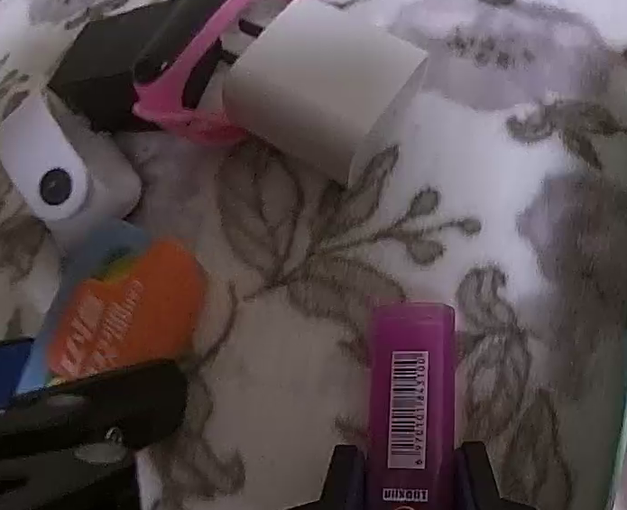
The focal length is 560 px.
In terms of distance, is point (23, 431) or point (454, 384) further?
point (454, 384)

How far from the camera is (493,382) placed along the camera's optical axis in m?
0.124

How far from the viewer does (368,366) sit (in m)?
0.133

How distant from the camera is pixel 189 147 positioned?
17.8 cm

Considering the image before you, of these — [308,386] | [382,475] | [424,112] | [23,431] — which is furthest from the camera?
[424,112]

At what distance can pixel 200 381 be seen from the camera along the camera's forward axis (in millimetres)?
143

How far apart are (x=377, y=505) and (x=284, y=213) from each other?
0.274 feet

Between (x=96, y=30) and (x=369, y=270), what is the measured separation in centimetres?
13.5

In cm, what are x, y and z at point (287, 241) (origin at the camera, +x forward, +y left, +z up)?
(15.4, 0.7, 0.4)

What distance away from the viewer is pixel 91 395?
3.97 inches

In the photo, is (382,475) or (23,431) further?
(382,475)

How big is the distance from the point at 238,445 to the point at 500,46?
0.472ft

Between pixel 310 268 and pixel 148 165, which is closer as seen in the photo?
pixel 310 268

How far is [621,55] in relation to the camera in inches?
6.06

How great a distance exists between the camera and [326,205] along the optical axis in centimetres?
15.6

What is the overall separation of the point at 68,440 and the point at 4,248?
0.136 metres

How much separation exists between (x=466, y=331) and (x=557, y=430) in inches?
1.29

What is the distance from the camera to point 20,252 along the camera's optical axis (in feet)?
0.591

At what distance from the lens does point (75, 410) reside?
8.4 cm

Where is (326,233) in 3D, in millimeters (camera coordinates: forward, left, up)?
(152, -3, 6)

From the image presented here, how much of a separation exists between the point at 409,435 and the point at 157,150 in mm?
124

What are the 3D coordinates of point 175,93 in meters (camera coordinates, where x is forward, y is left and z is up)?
(0.141, 0.038, 0.043)

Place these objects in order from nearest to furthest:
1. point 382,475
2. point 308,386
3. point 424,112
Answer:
1. point 382,475
2. point 308,386
3. point 424,112
